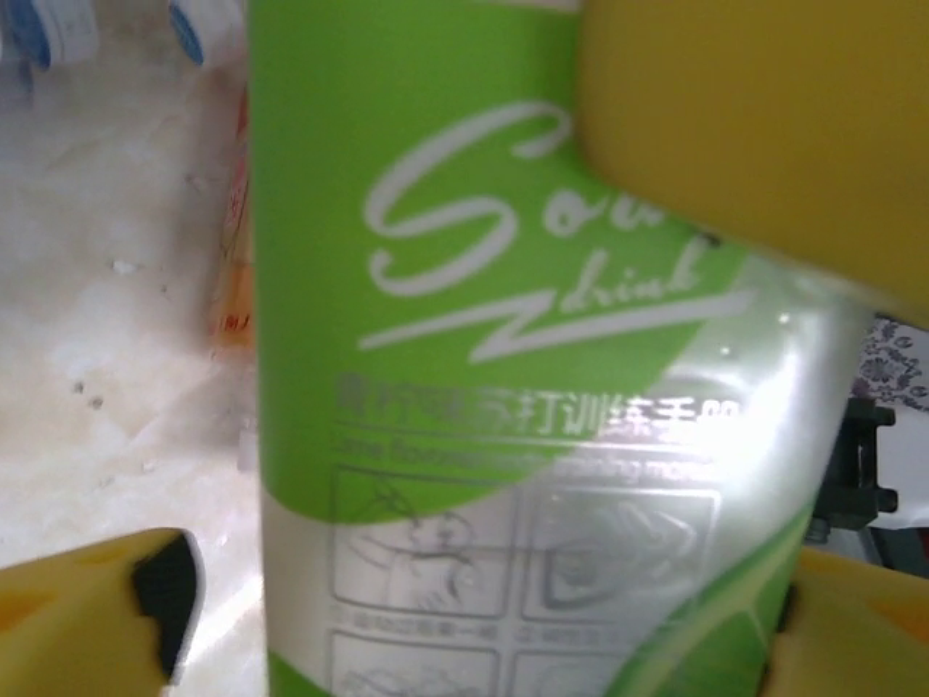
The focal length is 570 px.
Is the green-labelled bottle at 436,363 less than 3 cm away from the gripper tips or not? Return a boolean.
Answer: false
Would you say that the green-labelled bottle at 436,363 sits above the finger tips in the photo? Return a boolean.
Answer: true
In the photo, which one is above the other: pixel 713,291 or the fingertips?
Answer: pixel 713,291
